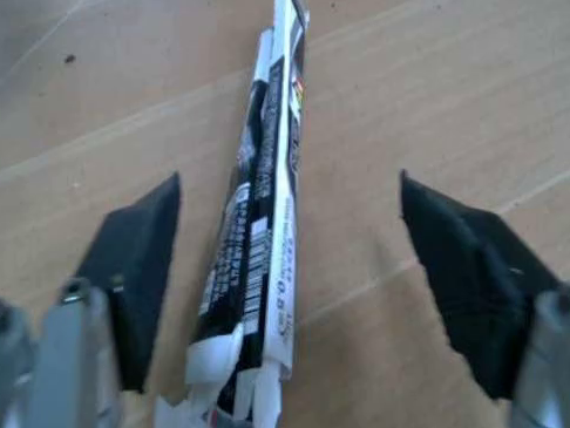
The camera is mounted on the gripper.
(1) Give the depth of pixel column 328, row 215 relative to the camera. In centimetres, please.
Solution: Pixel column 328, row 215 sits 20.4 centimetres from the camera.
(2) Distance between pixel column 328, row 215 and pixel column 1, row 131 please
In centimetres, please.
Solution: The distance of pixel column 328, row 215 from pixel column 1, row 131 is about 23.4 centimetres.
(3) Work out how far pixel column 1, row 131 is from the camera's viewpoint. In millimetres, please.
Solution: Pixel column 1, row 131 has a depth from the camera of 251 millimetres.
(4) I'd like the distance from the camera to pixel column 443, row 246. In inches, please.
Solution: The depth of pixel column 443, row 246 is 4.7 inches.
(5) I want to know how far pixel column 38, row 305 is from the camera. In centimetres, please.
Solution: The camera sees pixel column 38, row 305 at a depth of 18.2 centimetres.
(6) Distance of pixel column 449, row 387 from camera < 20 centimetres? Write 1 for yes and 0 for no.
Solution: 1
